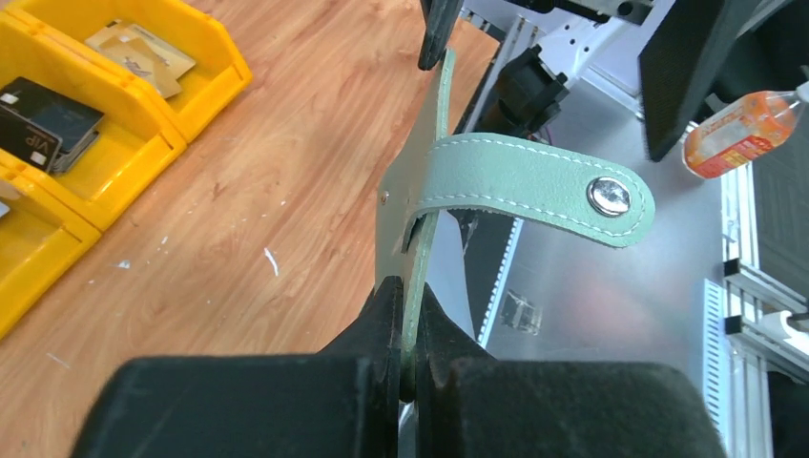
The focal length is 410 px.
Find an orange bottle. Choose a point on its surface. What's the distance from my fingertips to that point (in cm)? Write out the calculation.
Where the fingertips would meet: pixel (409, 284), depth ≈ 14.9 cm
Orange bottle: pixel (751, 128), depth ≈ 66.4 cm
Forward = object depth − fingertip depth = 66.4 − 14.9 = 51.5 cm
Right of the fingertips ≈ 55.5 cm
Down from the fingertips ≈ -19.0 cm
Distance = √(forward² + right² + down²) = √(51.5² + 55.5² + (-19.0)²) = 78.1 cm
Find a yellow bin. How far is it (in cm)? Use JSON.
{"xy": [215, 81], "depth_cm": 45.1}
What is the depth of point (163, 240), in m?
0.41
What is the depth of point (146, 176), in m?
0.40
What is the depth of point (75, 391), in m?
0.34
